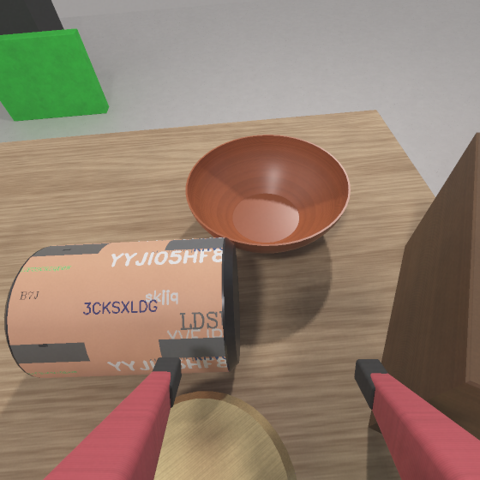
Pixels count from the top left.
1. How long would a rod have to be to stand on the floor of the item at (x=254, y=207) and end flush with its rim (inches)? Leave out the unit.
1.5
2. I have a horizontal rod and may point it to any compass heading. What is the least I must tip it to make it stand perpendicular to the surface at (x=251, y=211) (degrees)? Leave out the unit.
90
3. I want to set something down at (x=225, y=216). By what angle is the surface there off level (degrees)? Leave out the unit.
36
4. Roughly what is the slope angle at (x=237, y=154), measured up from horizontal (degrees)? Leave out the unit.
62
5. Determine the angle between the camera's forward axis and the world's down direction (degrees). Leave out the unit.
38
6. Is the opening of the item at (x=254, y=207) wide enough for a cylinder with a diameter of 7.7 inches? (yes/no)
no
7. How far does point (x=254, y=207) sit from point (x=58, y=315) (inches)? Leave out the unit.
6.7
